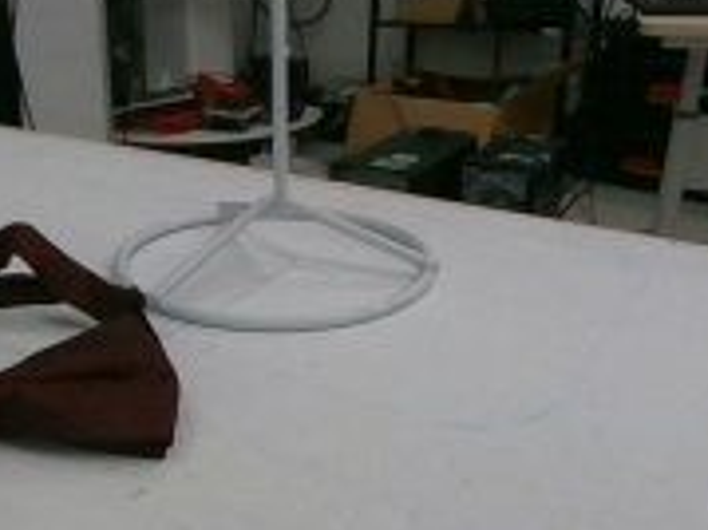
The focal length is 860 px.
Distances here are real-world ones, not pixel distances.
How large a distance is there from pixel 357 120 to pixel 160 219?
2.434 meters

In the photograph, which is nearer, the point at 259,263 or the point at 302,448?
the point at 302,448

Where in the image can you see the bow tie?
(33, 365)

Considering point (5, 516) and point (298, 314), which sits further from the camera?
point (298, 314)

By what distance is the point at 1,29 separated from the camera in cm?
145.7

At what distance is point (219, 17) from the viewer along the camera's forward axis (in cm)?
324.1

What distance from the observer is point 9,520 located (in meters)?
0.199

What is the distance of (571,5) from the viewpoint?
280.7 cm

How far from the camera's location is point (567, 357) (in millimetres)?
299

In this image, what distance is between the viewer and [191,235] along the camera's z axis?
404 millimetres

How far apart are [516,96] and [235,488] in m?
2.439

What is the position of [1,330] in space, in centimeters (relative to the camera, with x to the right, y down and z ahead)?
(-12.9, 2.4, 30.0)

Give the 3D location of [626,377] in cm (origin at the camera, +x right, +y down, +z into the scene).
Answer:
(8.5, 3.6, 28.7)

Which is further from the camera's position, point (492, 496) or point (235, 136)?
point (235, 136)

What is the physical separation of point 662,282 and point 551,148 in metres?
1.603

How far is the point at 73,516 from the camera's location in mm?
202

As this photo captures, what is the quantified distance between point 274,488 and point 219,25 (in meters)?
3.219

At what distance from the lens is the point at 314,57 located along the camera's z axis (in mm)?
3555
